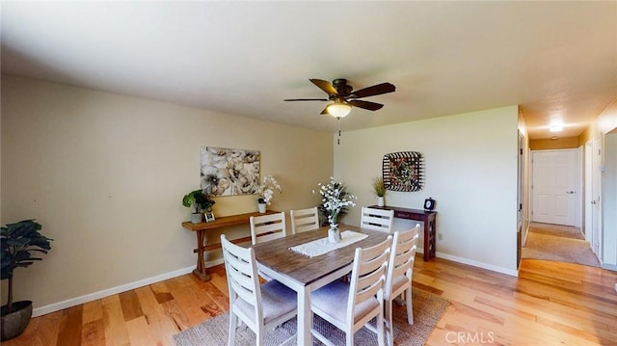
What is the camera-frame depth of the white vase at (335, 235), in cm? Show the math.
Edges: (334, 224), (334, 243)
True span across the view ≈ 18.4 cm
Span in the image = 243 - 224 = 19 px
Focal length ≈ 250 px
Depth = focal length · true span / span in the image = 250 · 18.4 / 19 = 242.1 cm
